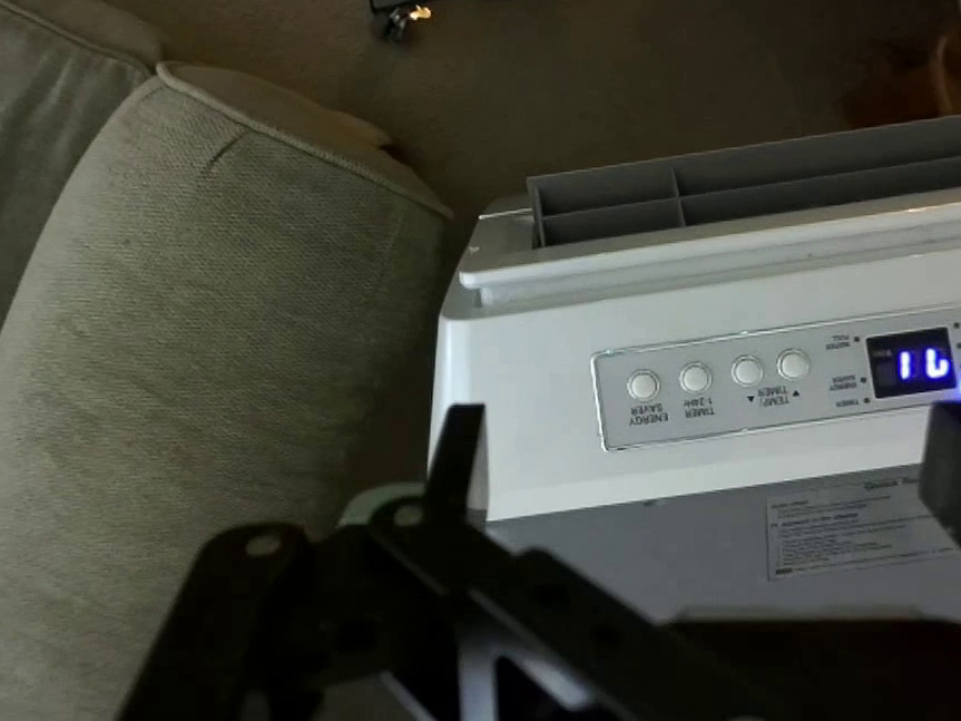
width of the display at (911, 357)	3.9 cm.
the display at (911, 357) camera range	39.4 cm.
